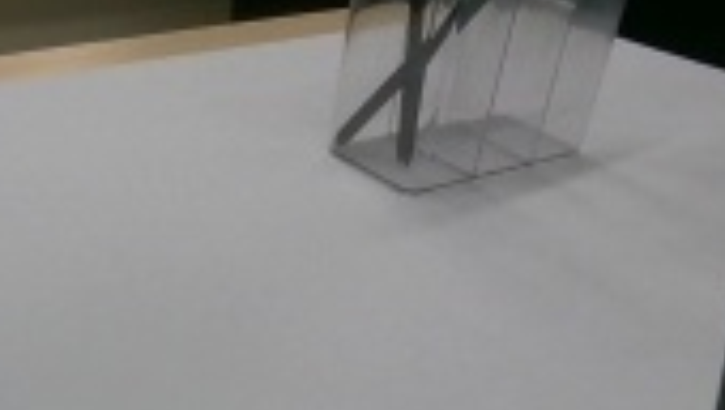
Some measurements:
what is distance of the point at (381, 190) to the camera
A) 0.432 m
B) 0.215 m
A) 0.432 m
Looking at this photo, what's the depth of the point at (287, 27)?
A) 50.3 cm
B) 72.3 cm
B) 72.3 cm
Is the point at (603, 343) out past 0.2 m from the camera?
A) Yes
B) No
A) Yes
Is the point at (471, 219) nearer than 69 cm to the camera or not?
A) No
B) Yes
B) Yes
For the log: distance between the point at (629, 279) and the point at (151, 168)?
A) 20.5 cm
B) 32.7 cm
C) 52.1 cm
A) 20.5 cm
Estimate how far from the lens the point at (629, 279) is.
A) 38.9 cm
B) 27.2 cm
A) 38.9 cm
